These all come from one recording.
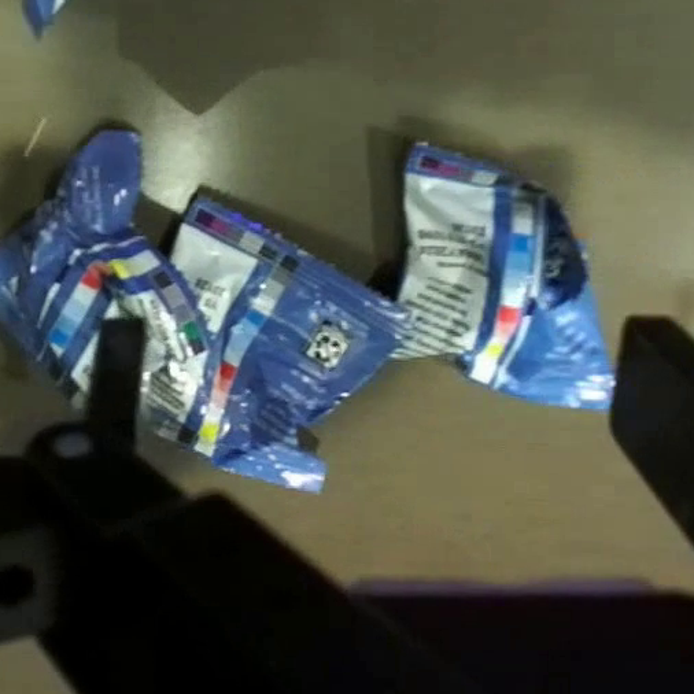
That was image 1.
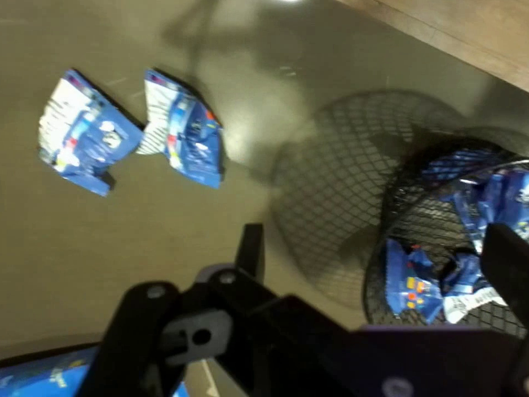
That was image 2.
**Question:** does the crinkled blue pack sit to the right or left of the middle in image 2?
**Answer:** Left

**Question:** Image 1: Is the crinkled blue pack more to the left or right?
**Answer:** Right

